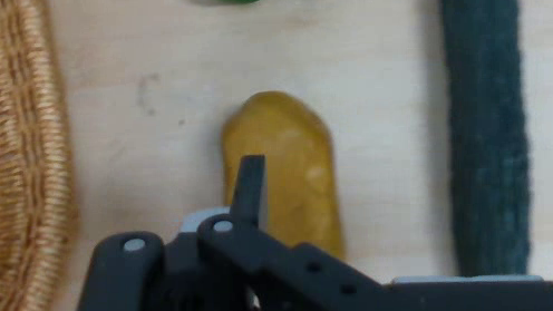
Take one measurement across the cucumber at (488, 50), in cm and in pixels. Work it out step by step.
Actual size ≈ 3.3 cm
Edge pixels: (445, 53), (520, 48)
Size in the image = √((520 - 445)² + (53 - 48)²) = 75 px
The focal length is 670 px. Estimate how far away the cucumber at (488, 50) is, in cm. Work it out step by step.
Depth = focal length · actual size / size in the image = 670 · 3.3 / 75 = 29.5 cm
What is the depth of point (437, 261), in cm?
30.8
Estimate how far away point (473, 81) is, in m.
0.307
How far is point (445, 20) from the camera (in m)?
0.323
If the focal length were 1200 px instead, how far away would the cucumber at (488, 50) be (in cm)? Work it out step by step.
Depth = focal length · actual size / size in the image = 1200 · 3.3 / 75 = 52.8 cm
